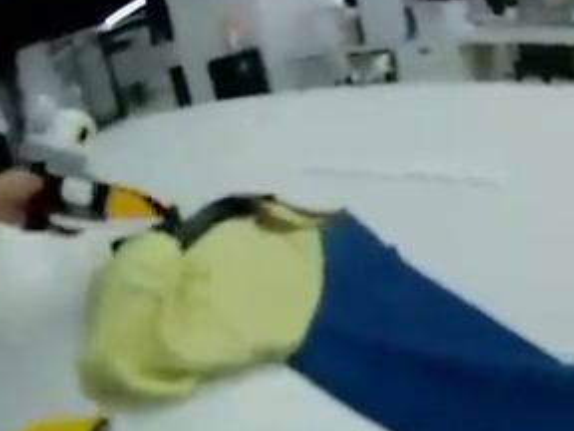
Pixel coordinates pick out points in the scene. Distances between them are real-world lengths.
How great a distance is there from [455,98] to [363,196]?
1.705ft

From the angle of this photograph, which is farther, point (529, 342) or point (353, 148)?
point (353, 148)

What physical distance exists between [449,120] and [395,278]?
50.0cm

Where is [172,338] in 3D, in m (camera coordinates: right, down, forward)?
(-0.092, 0.095, 0.313)

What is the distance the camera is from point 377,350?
287mm

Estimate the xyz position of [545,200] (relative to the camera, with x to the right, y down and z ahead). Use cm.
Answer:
(28.9, -1.9, 40.7)

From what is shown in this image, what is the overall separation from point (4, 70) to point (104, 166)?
5342 mm

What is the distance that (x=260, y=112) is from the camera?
1197 mm

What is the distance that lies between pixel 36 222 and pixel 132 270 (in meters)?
0.157

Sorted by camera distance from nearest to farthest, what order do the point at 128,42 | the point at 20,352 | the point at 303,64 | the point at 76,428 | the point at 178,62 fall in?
the point at 76,428, the point at 20,352, the point at 303,64, the point at 178,62, the point at 128,42

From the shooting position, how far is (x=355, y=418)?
241 millimetres

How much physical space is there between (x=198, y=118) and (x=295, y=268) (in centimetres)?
109.6

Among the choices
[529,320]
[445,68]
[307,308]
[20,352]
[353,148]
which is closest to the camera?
[529,320]

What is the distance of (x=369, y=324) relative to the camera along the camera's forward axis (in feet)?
1.026

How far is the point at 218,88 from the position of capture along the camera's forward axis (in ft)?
9.643

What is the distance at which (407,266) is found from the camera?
36.7 centimetres

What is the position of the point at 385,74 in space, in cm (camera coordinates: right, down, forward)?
(77.0, -113.8, 316.5)

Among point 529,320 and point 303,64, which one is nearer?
point 529,320

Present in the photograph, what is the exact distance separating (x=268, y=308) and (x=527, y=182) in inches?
13.75

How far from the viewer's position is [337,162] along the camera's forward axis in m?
0.659

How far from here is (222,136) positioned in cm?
103.4

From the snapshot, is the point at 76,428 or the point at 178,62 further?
the point at 178,62

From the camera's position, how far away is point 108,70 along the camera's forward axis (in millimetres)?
5692
